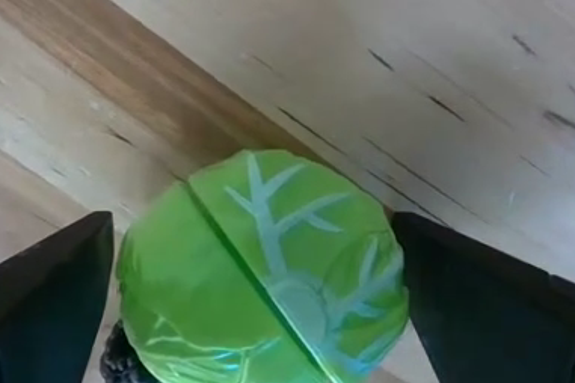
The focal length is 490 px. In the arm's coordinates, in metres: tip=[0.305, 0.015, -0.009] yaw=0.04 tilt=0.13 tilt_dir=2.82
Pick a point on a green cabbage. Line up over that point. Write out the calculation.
Green cabbage: pixel (258, 282)
Where the gripper would land: (263, 237)
Offset right in the picture ≈ 0.000 m
Offset up in the picture ≈ 0.007 m, after correcting for the viewing angle (in raw pixels, the point is below the landing spot)
Picture right, in the arm's axes = (cos(yaw), sin(yaw)) = (cos(0.04), sin(0.04)) = (0.999, 0.040)
Picture up, in the arm's axes = (-sin(yaw), cos(yaw)) = (-0.040, 0.999)
Move = offset right · picture right + offset up · picture up = 0.000 · (0.999, 0.040) + 0.007 · (-0.040, 0.999) = (0.000, 0.007) m
New position = tip + move = (0.305, 0.015) + (0.000, 0.007) = (0.305, 0.022) m
Length of the move = √(0.000² + 0.007²) = 0.007 m
Lined up already (within 0.02 m)? 0.007 < 0.02, so yes
